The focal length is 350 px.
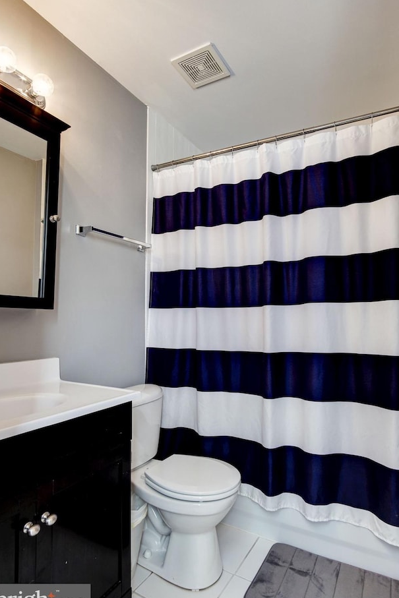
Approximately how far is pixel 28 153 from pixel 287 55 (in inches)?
50.7

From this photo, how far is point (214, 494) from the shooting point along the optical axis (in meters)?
1.39

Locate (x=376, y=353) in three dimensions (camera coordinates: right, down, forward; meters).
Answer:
(0.76, 0.23, 1.50)

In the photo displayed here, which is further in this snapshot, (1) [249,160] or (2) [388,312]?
(1) [249,160]

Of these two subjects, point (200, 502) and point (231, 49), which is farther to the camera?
point (231, 49)

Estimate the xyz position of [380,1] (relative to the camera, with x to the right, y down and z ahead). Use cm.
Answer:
(72, -118, 140)

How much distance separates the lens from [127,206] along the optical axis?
192cm

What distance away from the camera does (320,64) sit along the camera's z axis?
1738 millimetres

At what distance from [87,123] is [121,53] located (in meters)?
0.37

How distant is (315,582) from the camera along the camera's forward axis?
1481 mm

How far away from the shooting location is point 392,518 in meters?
1.45

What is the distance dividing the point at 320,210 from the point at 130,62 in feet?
3.88

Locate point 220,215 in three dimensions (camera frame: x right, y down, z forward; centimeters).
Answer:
(11, -46, 191)

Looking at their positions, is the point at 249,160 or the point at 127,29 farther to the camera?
the point at 249,160

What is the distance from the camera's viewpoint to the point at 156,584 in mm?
1476

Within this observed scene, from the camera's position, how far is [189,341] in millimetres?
1954

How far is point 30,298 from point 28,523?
29.1 inches

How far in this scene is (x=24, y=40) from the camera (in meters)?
1.41

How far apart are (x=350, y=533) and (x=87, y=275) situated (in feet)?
5.54

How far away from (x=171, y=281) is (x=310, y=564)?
1.53 metres

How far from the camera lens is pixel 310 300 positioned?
163 cm
